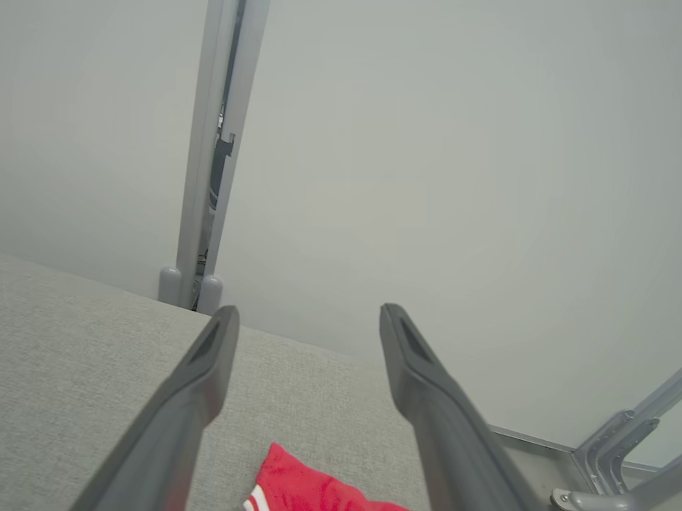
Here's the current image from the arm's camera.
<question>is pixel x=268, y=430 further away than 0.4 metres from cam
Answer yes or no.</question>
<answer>No.</answer>
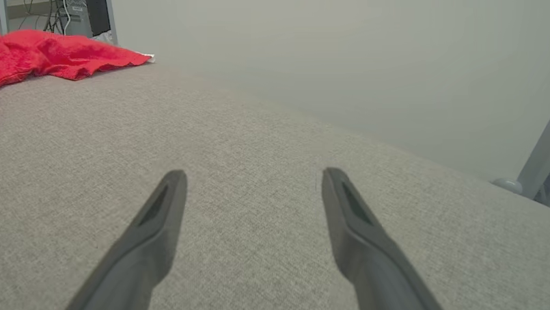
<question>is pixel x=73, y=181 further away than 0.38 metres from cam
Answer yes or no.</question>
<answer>No.</answer>
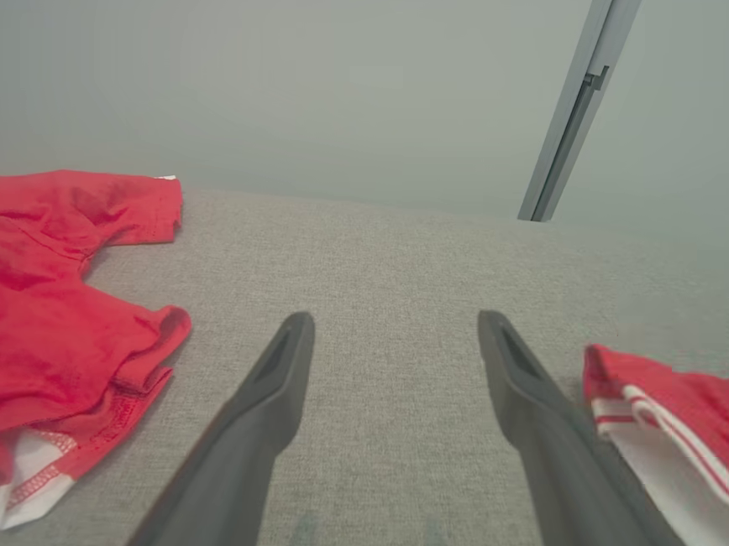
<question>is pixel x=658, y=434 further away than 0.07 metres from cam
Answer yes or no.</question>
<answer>Yes.</answer>
